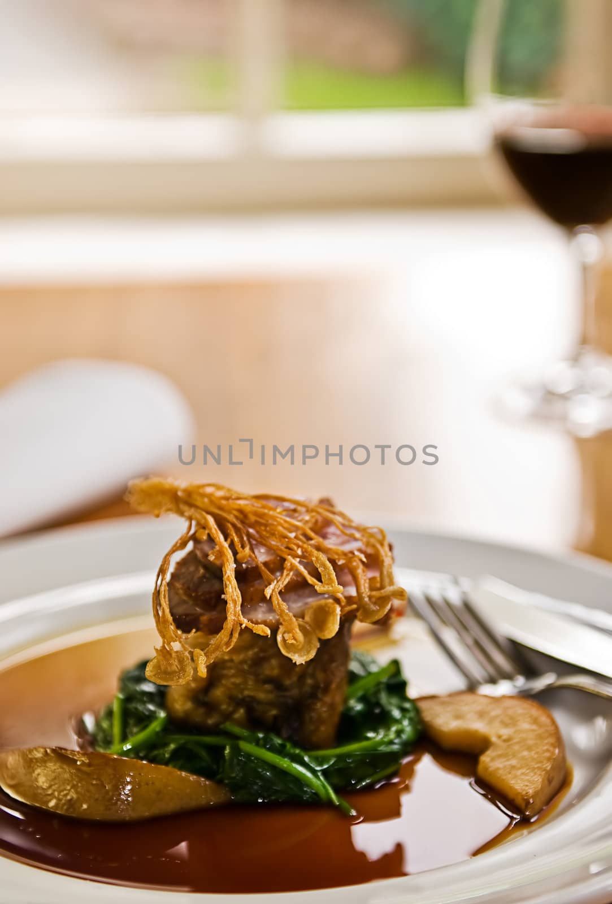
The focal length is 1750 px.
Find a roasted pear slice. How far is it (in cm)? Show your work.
Pixel: (502, 743)
Endpoints: (422, 698), (561, 783)
Span in the image = sqrt((561 - 422)^2 + (783 - 698)^2) = 163 px
Real span: about 4.5 cm
Depth = focal length * real span / span in the image = 1750 * 4.5 / 163 = 48.3 cm
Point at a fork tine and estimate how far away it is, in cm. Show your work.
Pixel: (445, 637)
Endpoints: (411, 590), (478, 685)
Span in the image = sqrt((478 - 411)^2 + (685 - 590)^2) = 116 px
Real span: about 3.6 cm
Depth = focal length * real span / span in the image = 1750 * 3.6 / 116 = 54.3 cm
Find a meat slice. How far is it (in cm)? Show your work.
Pixel: (257, 656)
Endpoints: (195, 542), (316, 747)
Span in the image = sqrt((316 - 195)^2 + (747 - 542)^2) = 238 px
Real span: about 6.8 cm
Depth = focal length * real span / span in the image = 1750 * 6.8 / 238 = 50.0 cm
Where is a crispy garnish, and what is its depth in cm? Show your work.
Pixel: (241, 545)
Endpoints: (162, 564), (393, 575)
Span in the image = sqrt((393 - 162)^2 + (575 - 564)^2) = 231 px
Real span: about 6.5 cm
Depth = focal length * real span / span in the image = 1750 * 6.5 / 231 = 49.2 cm
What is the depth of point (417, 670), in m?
0.543
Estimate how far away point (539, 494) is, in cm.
68.8
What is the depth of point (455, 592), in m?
0.565
